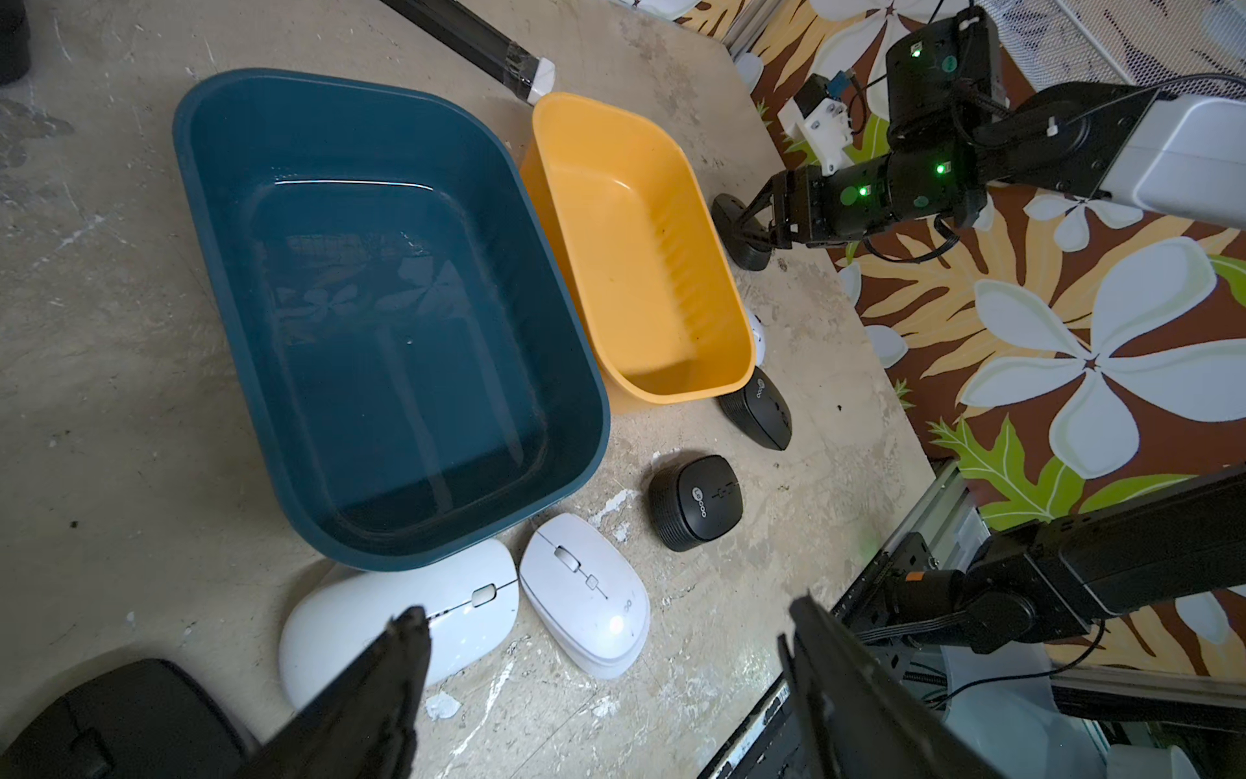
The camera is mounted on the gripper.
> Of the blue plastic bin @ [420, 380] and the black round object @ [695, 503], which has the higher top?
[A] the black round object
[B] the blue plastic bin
B
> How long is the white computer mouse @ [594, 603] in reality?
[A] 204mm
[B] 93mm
B
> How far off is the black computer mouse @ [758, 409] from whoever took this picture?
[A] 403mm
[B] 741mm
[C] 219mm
A
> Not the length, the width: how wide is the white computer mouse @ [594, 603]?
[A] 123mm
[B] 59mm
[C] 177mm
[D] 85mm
B
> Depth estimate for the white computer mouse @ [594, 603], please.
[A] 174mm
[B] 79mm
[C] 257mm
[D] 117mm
C
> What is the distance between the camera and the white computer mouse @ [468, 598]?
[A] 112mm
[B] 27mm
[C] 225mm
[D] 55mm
C
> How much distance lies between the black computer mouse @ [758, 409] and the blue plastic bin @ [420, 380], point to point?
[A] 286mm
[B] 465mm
A
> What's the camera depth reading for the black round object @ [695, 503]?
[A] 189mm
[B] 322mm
B
